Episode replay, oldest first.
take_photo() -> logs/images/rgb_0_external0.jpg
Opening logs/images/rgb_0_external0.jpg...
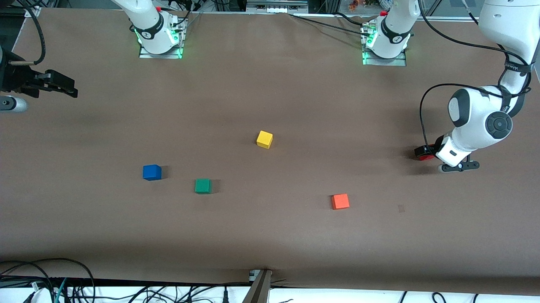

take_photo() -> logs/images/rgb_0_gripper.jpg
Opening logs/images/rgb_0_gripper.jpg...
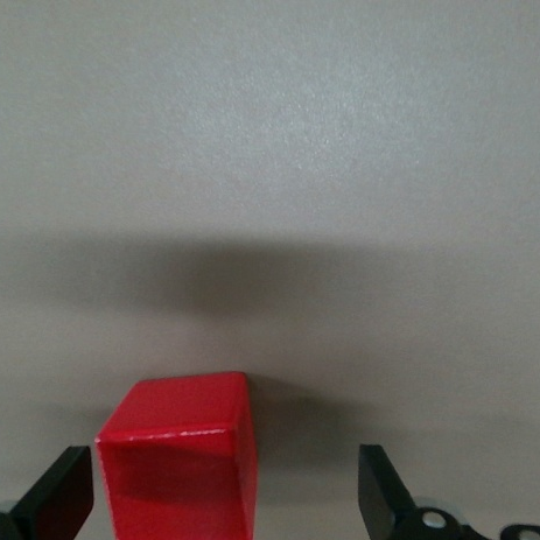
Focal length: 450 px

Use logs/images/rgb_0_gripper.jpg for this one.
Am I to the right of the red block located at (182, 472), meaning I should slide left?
Yes
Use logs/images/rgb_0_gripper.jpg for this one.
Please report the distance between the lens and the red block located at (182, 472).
0.15 m
